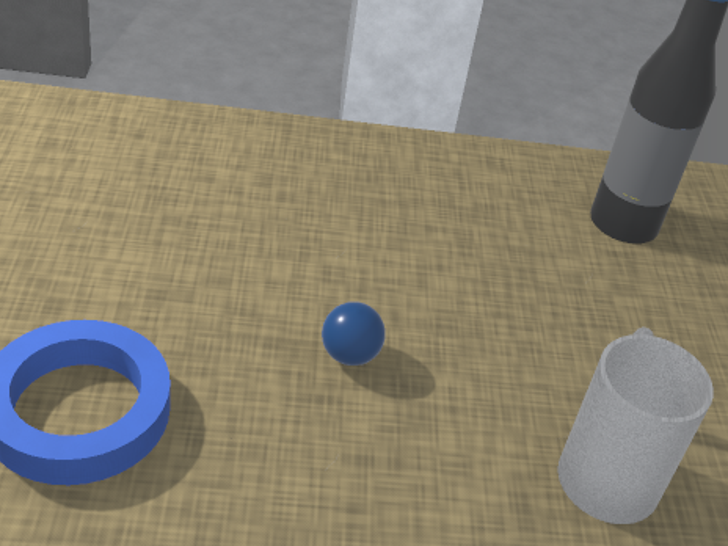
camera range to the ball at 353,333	66 centimeters
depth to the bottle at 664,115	75 centimeters
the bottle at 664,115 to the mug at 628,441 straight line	28 centimeters
